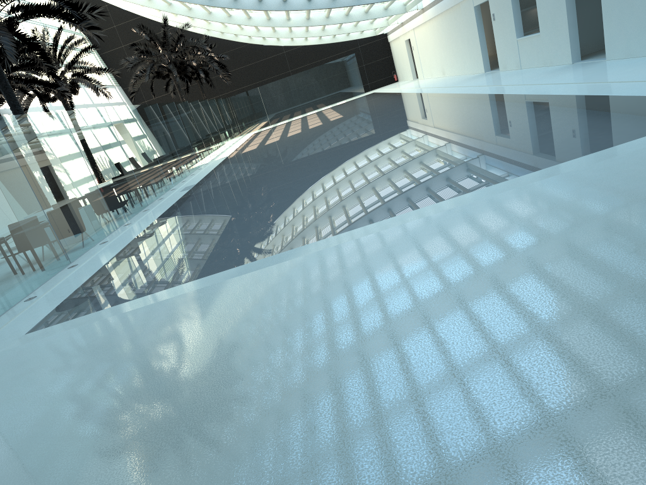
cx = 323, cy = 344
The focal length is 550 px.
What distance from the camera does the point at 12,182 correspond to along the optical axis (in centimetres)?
913

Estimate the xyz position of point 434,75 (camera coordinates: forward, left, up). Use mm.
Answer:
(28798, -5863, 14096)

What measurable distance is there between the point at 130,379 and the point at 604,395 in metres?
3.18

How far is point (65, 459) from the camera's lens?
330 centimetres

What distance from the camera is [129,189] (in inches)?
563

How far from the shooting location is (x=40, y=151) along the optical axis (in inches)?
407

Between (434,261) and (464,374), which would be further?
(434,261)

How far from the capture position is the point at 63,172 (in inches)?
433

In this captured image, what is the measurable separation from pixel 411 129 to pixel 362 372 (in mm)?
11138

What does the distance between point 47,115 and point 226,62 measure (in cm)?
3178

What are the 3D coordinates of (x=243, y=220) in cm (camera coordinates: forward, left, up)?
(897, 130, 203)

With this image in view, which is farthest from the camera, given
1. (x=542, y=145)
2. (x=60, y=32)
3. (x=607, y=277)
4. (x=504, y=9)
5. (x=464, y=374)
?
(x=60, y=32)

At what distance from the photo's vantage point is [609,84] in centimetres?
954

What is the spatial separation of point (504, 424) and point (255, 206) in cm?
821

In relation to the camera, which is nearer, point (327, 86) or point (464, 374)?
point (464, 374)

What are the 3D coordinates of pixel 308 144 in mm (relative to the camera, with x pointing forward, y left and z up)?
(17640, 475, 6429)

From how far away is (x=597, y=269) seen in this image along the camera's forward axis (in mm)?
3351

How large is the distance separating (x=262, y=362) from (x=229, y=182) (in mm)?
12053

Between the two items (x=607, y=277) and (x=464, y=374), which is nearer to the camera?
(x=464, y=374)

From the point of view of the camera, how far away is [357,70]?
1503 inches

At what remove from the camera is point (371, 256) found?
4.97 metres

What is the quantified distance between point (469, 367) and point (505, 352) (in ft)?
0.68

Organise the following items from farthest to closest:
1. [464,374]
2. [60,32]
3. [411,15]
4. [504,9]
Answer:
1. [411,15]
2. [60,32]
3. [504,9]
4. [464,374]
